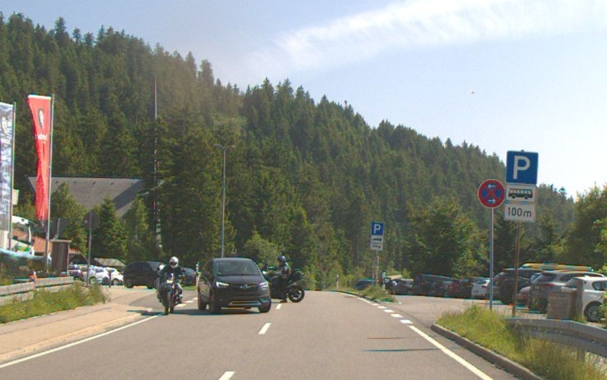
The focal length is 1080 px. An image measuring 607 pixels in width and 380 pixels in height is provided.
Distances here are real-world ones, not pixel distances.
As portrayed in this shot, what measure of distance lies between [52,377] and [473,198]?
1132cm

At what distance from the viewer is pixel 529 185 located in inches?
790

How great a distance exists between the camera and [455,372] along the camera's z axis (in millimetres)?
14832

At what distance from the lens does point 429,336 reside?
22002 mm

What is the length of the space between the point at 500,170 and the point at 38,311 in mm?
13319

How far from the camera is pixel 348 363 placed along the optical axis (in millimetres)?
16254

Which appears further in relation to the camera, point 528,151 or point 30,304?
point 30,304

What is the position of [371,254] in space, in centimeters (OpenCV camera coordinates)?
(321, 286, 5034)

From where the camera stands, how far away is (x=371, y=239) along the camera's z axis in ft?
165

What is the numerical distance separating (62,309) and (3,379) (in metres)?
16.2

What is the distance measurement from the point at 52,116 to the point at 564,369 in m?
24.5

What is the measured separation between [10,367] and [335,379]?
512cm

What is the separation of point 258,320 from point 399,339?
7802mm

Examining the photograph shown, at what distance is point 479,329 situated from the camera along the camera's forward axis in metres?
19.3

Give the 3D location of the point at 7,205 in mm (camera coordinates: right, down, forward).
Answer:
(-9775, 497, 36551)

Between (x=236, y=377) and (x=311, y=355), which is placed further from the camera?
(x=311, y=355)

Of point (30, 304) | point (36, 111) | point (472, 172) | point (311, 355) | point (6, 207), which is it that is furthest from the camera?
point (6, 207)

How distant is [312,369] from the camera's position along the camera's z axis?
15189mm

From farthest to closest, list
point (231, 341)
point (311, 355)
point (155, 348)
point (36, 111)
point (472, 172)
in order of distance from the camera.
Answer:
point (36, 111), point (472, 172), point (231, 341), point (155, 348), point (311, 355)

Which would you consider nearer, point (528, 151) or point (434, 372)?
point (434, 372)

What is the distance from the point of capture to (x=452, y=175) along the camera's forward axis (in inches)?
907

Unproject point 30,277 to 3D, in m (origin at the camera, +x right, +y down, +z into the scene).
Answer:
(-7.24, 2.24, 29.21)

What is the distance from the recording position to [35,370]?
15.4 meters
